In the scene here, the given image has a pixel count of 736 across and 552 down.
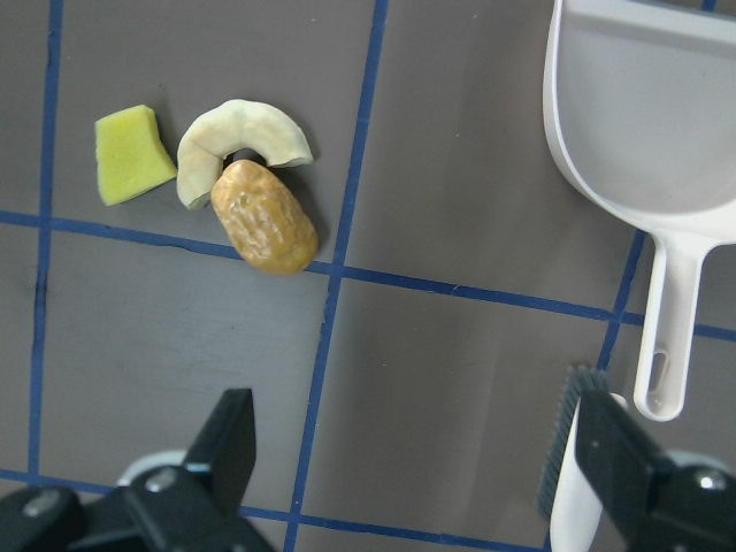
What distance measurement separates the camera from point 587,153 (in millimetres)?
423

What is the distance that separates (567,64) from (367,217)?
189 millimetres

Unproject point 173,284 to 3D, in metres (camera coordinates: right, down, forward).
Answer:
(-0.165, 0.008, 0.440)

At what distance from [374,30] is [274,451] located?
354 millimetres

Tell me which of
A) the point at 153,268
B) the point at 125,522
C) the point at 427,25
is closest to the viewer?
the point at 125,522

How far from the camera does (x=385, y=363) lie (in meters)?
0.454

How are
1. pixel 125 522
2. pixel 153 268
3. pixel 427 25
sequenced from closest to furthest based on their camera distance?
1. pixel 125 522
2. pixel 427 25
3. pixel 153 268

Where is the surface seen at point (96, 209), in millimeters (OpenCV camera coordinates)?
(-222, -52, 426)

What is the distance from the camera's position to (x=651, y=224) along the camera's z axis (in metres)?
0.413

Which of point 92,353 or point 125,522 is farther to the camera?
point 92,353

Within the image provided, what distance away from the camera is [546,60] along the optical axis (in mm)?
389

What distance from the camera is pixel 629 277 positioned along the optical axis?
1.466 feet

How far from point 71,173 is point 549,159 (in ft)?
1.242

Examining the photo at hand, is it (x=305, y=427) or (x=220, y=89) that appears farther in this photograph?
(x=305, y=427)

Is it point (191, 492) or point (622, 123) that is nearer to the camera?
point (191, 492)

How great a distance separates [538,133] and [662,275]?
0.463 feet

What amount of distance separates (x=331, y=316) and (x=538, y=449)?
215 mm

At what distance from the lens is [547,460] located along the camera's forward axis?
46.7 centimetres

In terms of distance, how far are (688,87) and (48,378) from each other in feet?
1.876

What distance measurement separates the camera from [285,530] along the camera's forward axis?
47.4 centimetres

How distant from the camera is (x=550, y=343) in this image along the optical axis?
45.3 centimetres

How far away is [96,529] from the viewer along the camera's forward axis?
0.091m

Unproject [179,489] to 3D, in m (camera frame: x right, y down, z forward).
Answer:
(-0.033, 0.037, 0.092)
